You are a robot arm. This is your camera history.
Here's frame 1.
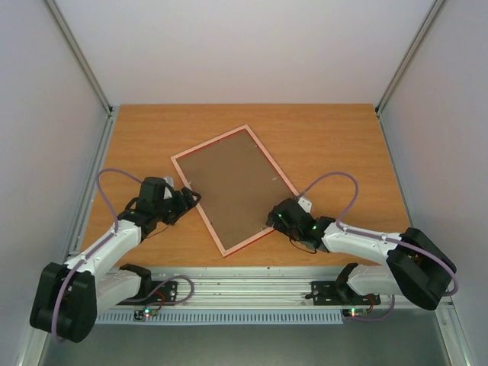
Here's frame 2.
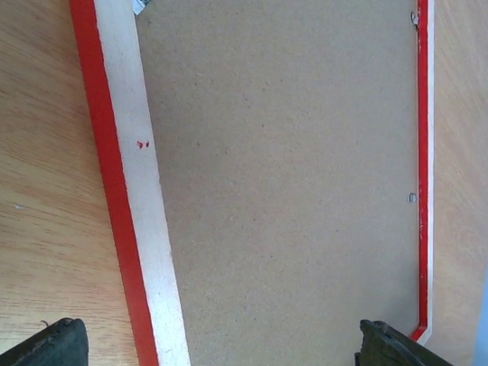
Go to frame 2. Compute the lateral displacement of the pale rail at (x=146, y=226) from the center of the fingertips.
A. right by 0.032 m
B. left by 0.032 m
B.
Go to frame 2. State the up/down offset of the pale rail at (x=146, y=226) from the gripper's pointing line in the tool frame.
up by 0.003 m
